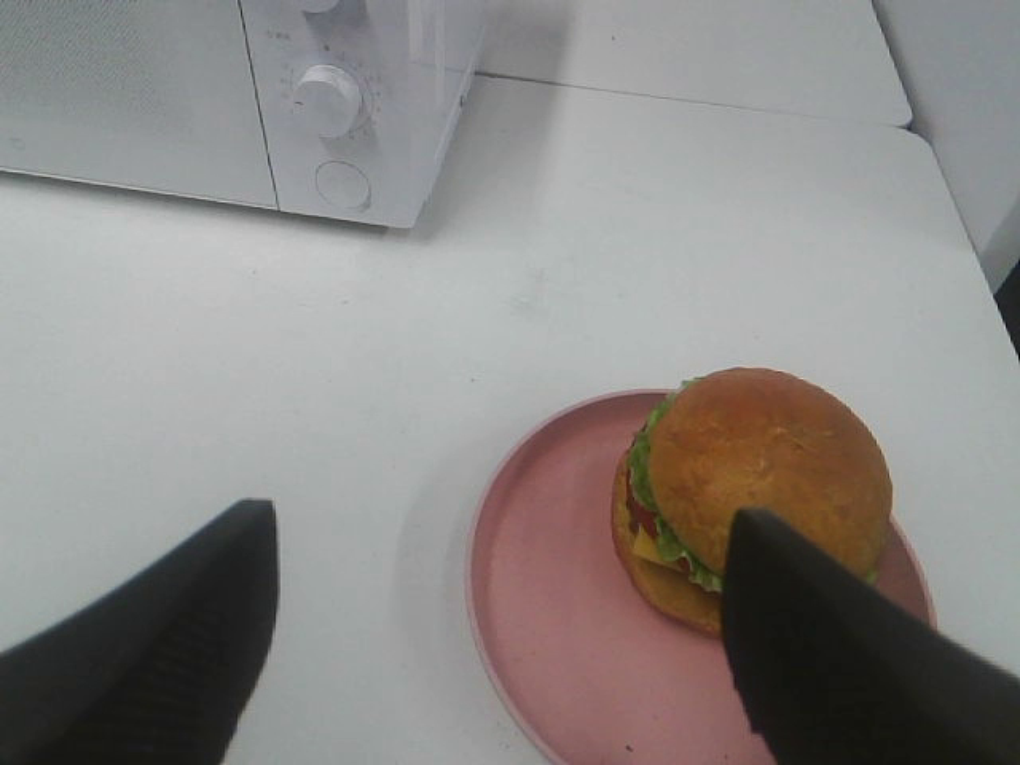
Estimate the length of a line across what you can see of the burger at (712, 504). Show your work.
Physical size ~ 11.8 cm
Edges: (613, 538), (880, 449)
Size in pixels = sqrt((880 - 613)**2 + (538 - 449)**2) = 281 px
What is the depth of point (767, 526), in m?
0.11
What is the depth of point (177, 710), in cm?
8.3
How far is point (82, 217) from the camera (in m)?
0.54
